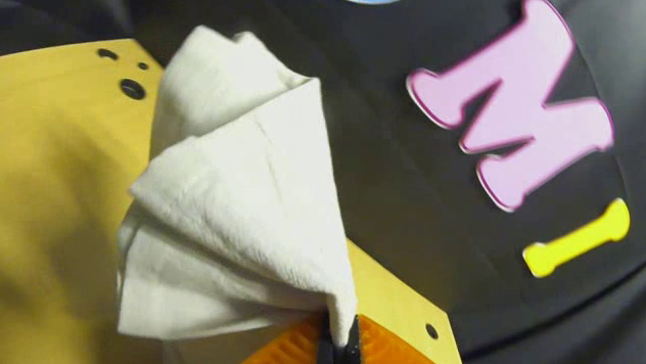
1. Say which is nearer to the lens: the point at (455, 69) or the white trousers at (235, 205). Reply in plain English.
Of the point at (455, 69) and the white trousers at (235, 205), the one in front from the camera's view is the white trousers at (235, 205).
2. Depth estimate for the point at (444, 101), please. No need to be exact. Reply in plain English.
From the viewpoint of this photo, the point at (444, 101) is 46 cm away.
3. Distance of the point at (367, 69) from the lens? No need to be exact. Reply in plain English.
The camera is separated from the point at (367, 69) by 45 cm.
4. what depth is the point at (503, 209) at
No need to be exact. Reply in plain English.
By my estimate, the point at (503, 209) is 56 cm from the camera.
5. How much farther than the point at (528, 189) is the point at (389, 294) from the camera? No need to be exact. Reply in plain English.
Taking the point at (528, 189) as the reference, the point at (389, 294) is farther away by 15 cm.
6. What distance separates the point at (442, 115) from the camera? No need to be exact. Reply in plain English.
The point at (442, 115) is at a depth of 47 cm.
